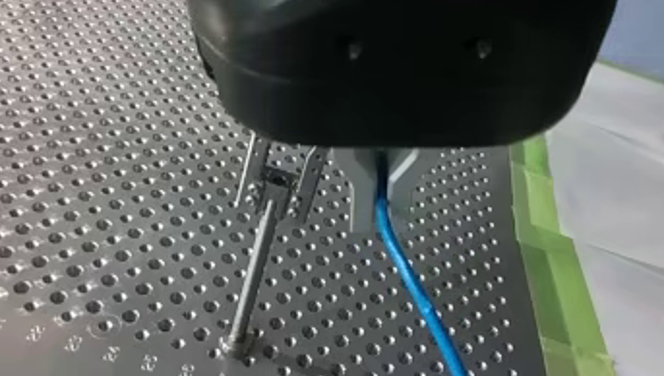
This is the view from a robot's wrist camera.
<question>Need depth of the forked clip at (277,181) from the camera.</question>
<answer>about 0.256 m</answer>
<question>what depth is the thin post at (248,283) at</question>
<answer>about 0.296 m</answer>
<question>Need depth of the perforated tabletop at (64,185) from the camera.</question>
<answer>about 0.389 m</answer>
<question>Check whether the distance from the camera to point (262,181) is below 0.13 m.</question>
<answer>no</answer>
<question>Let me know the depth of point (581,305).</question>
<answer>about 0.434 m</answer>
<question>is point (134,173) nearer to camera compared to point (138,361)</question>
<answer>no</answer>
